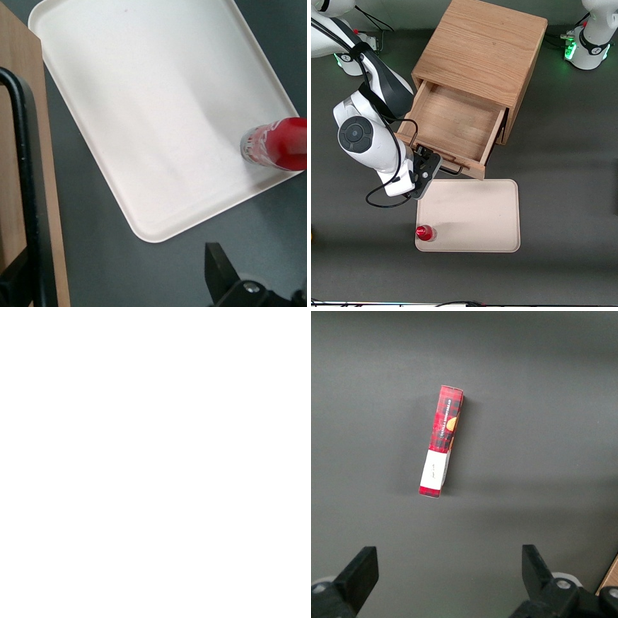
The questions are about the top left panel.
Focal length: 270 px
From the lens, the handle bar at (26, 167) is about 12.2 cm away.
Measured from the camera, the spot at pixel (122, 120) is 39.1 cm away.
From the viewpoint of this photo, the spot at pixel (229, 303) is 8.6 cm away.
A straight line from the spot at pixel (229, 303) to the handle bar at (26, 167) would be 9.8 cm long.
